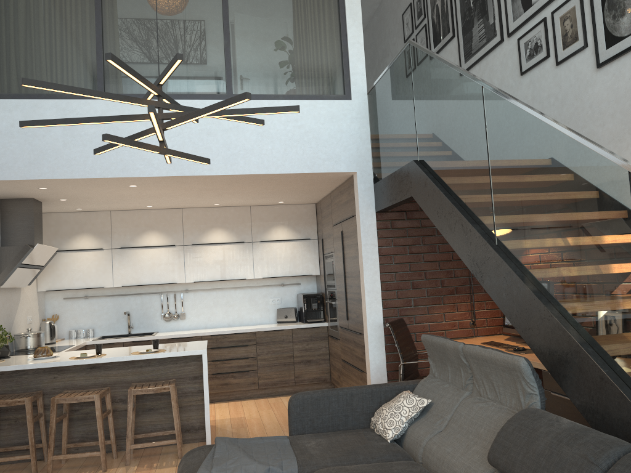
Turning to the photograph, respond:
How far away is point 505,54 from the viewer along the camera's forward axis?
5.05m

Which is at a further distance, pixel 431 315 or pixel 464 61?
pixel 464 61

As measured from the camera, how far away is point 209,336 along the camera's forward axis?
6.58 m

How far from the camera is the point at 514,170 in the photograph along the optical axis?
9.51 ft

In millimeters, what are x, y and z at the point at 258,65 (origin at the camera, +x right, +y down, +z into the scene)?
(-538, -1615, 5161)

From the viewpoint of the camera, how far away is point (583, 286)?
94.5 inches

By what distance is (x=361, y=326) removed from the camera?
529cm

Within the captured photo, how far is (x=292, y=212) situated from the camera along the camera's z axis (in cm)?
717

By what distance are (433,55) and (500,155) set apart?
1161mm

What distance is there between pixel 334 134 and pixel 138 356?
105 inches

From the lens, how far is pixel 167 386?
4.54 m

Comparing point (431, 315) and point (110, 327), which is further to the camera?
point (110, 327)

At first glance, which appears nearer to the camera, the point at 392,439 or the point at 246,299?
the point at 392,439

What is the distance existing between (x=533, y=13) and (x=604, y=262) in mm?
3088

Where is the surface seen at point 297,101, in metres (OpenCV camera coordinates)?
(-0.17, -1.27, 5.15)

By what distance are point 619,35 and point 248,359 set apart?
5.01m

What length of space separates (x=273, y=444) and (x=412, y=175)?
2.21 m

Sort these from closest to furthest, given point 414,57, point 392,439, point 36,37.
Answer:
point 392,439 → point 414,57 → point 36,37

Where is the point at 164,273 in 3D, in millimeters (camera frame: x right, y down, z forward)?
(-1875, 464, 6801)

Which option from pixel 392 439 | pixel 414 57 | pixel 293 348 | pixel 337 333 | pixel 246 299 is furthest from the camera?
pixel 246 299

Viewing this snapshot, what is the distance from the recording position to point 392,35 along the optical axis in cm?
801

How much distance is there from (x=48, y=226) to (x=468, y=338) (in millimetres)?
5007

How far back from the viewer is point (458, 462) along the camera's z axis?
2.70 m
